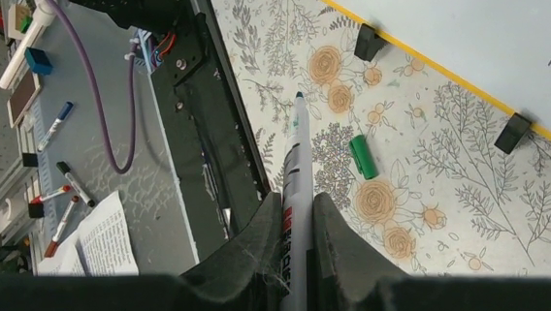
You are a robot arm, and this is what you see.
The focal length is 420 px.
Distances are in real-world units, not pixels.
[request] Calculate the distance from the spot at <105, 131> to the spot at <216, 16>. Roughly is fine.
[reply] about 23 centimeters
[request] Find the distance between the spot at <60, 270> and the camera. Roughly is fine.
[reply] about 74 centimeters
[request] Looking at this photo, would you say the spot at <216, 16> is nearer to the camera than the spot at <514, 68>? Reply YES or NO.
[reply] NO
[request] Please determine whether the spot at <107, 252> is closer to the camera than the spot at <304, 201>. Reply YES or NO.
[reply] NO
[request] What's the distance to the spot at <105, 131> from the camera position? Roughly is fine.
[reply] about 61 centimeters
